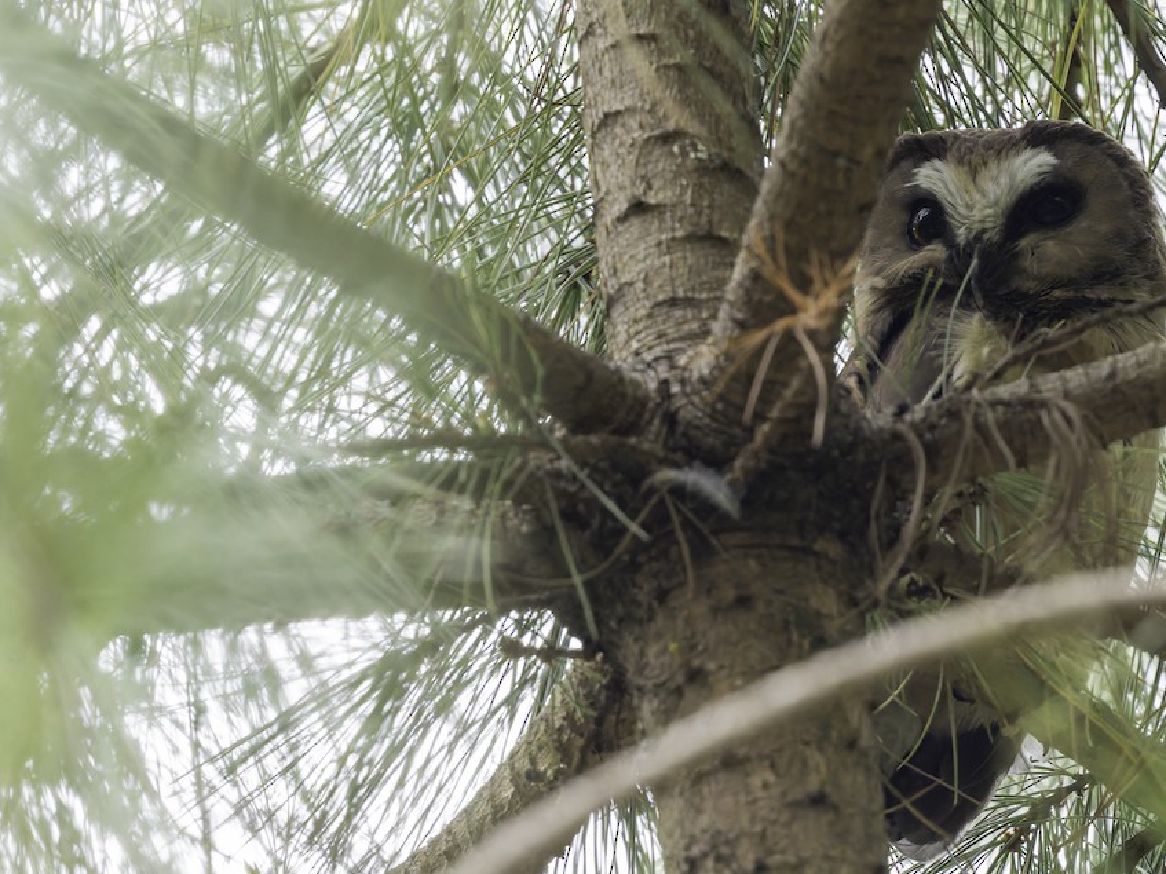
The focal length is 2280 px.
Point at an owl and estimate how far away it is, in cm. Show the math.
Location: (956, 331)
Edge pixels: (946, 847), (1030, 123)
Size in pixels = √((1030 − 946)² + (847 − 123)²) = 729 px
Real size ≈ 18.5 cm
Depth = focal length × real size / size in pixels = 2280 × 18.5 / 729 = 57.9 cm
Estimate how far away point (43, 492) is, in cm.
34.9
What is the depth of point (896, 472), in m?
0.404
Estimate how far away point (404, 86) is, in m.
0.490
